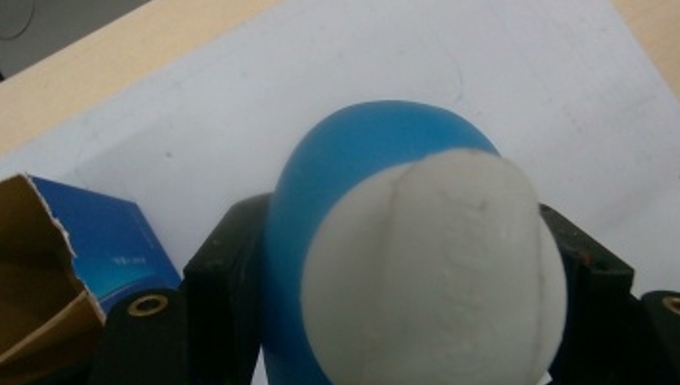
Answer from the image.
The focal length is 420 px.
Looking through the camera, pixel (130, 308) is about 2.6 in away.
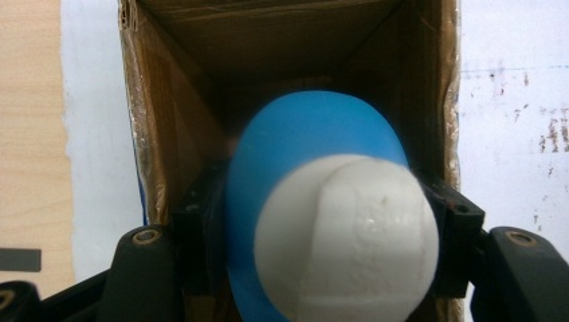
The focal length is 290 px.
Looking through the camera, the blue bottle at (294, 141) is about 2.9 in away.
